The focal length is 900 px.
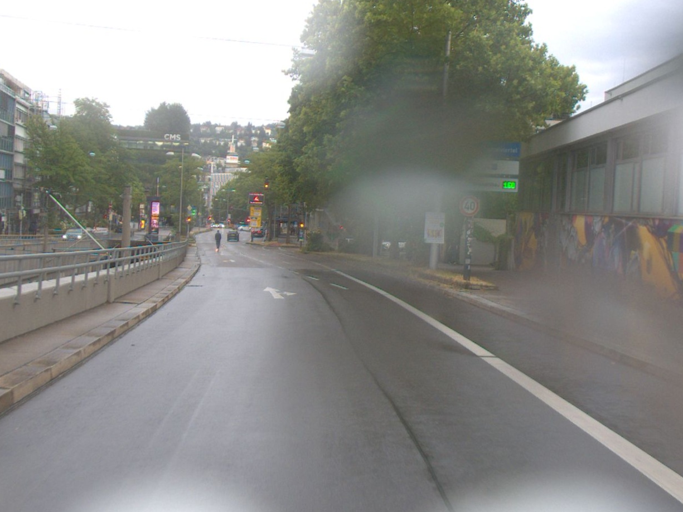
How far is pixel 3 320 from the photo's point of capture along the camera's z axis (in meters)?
10.6

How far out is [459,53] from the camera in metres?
36.2

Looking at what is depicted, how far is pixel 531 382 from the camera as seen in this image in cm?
975

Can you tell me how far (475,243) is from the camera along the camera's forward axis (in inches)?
2664

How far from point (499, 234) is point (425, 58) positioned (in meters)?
20.0

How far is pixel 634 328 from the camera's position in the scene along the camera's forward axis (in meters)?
15.2

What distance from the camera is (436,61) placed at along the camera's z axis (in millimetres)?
39346

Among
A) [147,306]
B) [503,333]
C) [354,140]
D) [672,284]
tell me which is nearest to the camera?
[503,333]

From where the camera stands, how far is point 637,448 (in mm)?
6793

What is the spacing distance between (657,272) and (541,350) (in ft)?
39.5

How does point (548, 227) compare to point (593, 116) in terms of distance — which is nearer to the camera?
point (593, 116)

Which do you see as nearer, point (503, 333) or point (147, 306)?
point (503, 333)

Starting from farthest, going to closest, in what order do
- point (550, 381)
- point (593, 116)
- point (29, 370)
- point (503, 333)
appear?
1. point (593, 116)
2. point (503, 333)
3. point (550, 381)
4. point (29, 370)

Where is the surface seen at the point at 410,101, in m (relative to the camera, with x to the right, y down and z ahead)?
(2.55, -5.46, 33.16)

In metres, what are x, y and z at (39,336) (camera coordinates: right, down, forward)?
(-3.88, 0.99, 11.52)

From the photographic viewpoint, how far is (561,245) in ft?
120

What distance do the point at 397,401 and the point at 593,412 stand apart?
5.78 feet

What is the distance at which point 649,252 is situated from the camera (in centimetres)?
2460

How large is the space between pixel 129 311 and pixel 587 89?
24.2 meters

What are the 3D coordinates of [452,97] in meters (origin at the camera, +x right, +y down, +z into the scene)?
(4.99, -6.81, 40.33)

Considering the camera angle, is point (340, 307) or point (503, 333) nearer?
point (503, 333)

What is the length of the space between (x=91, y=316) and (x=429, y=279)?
18.0 meters

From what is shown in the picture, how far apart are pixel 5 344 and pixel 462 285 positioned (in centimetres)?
1785
